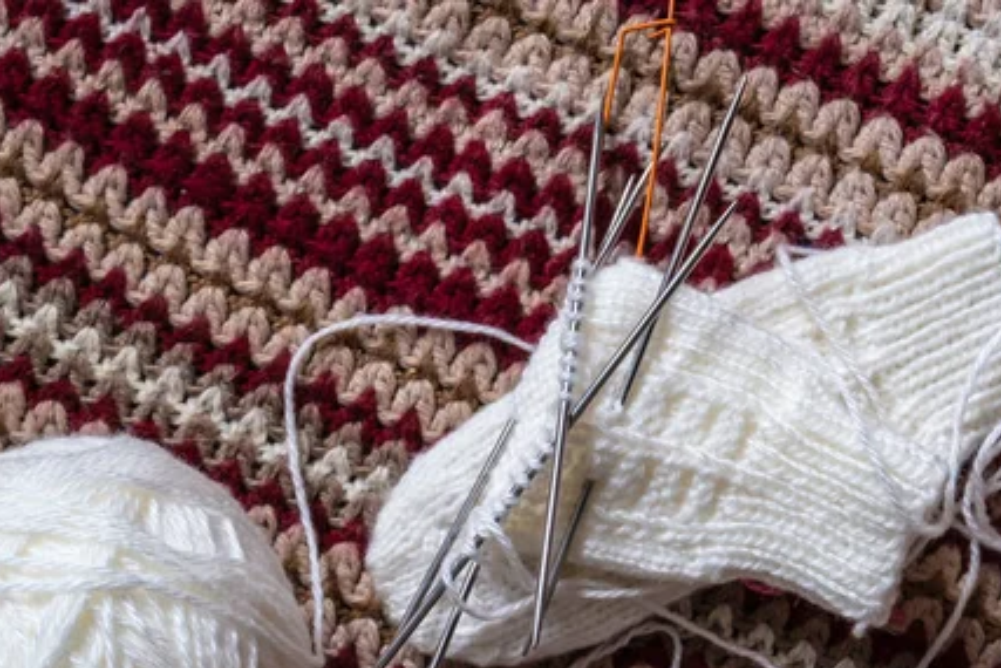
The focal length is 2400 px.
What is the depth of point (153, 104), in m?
0.687
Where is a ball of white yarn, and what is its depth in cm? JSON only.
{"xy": [87, 666], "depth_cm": 58.7}
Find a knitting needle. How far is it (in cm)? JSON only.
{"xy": [566, 390], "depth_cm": 63.1}
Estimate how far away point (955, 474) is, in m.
0.647
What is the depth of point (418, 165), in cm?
68.8
